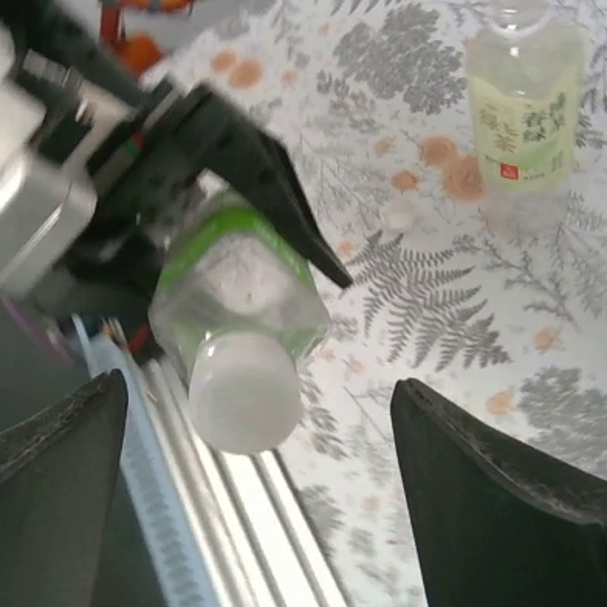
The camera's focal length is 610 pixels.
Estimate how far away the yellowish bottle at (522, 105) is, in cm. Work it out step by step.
True size ~ 6.1 cm
Opposite edges: (469, 105), (578, 105)
Size in the image = 578 - 469 = 109 px
Depth = focal length * true size / size in the image = 610 * 6.1 / 109 = 34.1 cm
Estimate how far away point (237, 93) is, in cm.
65.8
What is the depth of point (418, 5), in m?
0.607
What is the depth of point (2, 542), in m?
0.080
